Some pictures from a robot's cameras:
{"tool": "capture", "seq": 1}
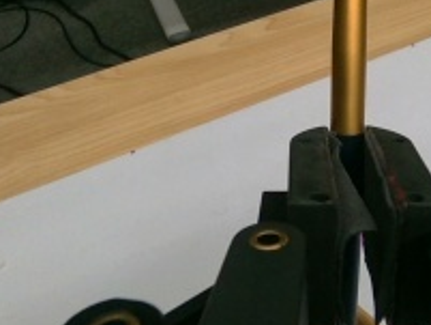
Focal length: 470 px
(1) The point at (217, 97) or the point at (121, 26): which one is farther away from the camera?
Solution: I'd go with the point at (121, 26).
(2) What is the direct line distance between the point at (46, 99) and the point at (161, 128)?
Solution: My estimate is 8.7cm.
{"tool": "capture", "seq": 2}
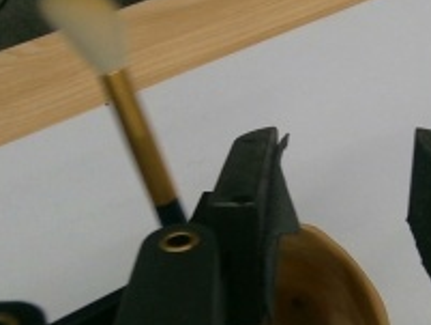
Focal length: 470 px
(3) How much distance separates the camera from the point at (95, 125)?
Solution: Approximately 26.6cm.
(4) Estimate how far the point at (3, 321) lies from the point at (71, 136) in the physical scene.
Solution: roughly 20.7cm
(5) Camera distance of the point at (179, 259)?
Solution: About 7.1cm.
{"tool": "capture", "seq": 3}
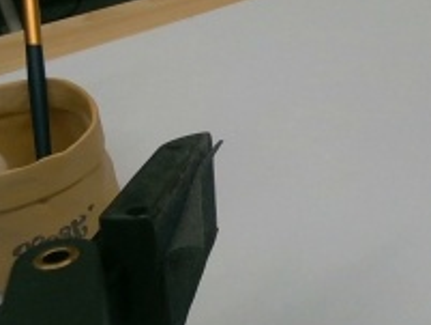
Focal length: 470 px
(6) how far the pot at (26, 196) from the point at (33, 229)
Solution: Approximately 2.0cm.
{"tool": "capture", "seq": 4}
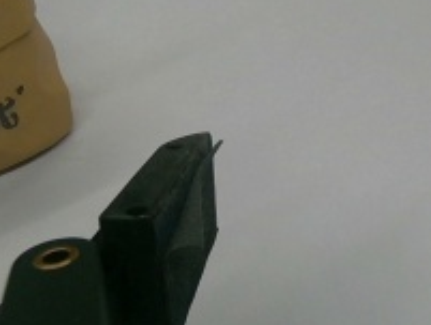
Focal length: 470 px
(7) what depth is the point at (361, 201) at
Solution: Close to 19.9cm.
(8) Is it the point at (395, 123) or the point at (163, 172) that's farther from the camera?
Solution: The point at (395, 123) is more distant.
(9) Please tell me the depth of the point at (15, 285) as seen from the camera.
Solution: It's 7.1cm away.
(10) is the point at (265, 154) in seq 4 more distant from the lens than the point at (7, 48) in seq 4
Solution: Yes
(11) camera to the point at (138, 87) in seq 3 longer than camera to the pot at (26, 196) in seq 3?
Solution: Yes
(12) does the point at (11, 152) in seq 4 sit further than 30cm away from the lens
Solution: No
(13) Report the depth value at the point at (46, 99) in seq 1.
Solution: Looks like 34.3cm.
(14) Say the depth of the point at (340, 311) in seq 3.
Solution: Depth: 23.0cm.
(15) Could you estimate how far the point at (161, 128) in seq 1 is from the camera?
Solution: Close to 31.7cm.
